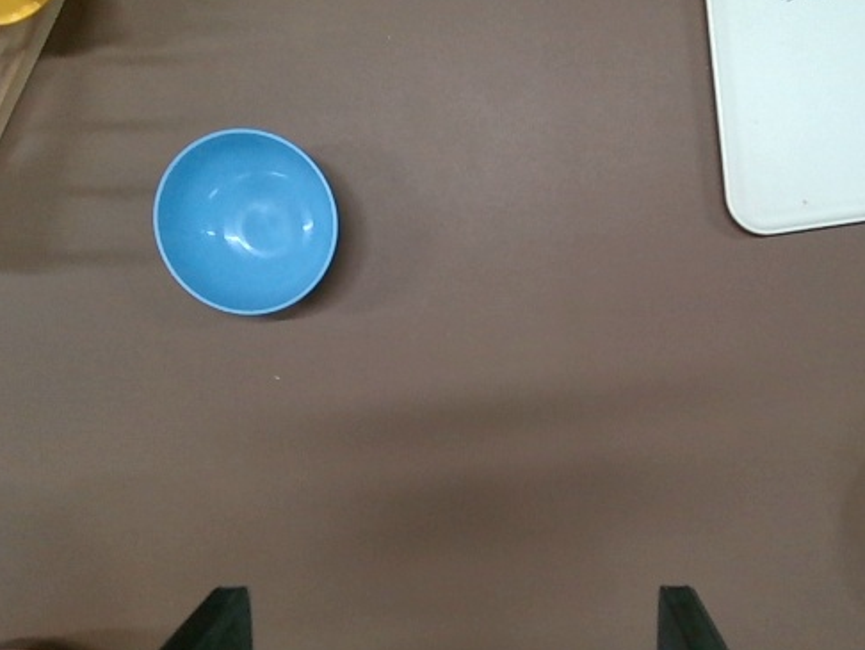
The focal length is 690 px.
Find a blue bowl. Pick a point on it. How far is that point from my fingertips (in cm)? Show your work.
Where the fingertips would meet: pixel (456, 601), depth: about 16.4 cm
Blue bowl: pixel (242, 203), depth: about 54.6 cm
Ahead = object depth - fingertip depth = 54.6 - 16.4 = 38.2 cm
Right of the fingertips: about -19.4 cm
Down from the fingertips: about -17.1 cm
Total distance = sqrt(ahead^2 + right^2 + down^2) = sqrt(38.2^2 + (-19.4)^2 + (-17.1)^2) = 46.1 cm
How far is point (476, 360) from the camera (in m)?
0.572
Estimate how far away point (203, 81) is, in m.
0.545
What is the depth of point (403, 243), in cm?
56.1
